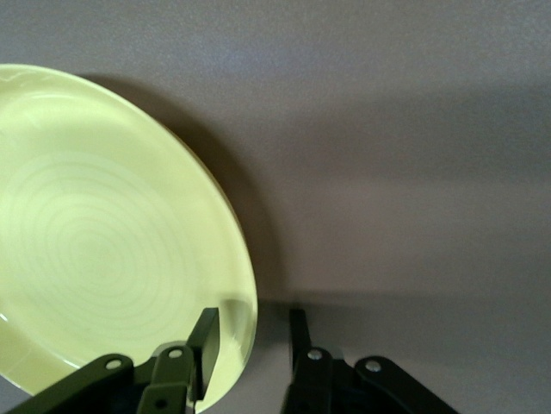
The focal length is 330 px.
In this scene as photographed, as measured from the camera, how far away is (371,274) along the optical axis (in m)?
0.144

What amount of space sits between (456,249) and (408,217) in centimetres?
2.3

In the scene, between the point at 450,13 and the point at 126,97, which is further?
the point at 126,97

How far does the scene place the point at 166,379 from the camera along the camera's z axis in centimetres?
10.4

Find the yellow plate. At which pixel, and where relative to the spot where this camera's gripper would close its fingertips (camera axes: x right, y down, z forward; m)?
(104, 250), offset (-0.077, -0.038, 0.004)

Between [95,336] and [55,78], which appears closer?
[55,78]

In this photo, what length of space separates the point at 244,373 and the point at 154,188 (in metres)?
0.109

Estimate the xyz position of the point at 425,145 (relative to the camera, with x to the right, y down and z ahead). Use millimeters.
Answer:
(54, -23, 122)

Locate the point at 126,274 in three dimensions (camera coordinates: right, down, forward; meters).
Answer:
(-0.077, 0.034, 0.169)

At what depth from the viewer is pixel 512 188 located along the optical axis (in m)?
0.121

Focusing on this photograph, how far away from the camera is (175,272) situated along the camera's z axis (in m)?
0.162

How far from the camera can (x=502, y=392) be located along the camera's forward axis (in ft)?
0.490

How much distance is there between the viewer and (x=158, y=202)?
0.151m

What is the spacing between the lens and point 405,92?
4.63 inches

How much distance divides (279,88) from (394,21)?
4.5 centimetres

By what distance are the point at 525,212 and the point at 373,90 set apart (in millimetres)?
73

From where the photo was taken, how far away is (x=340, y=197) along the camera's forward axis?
13.5 cm
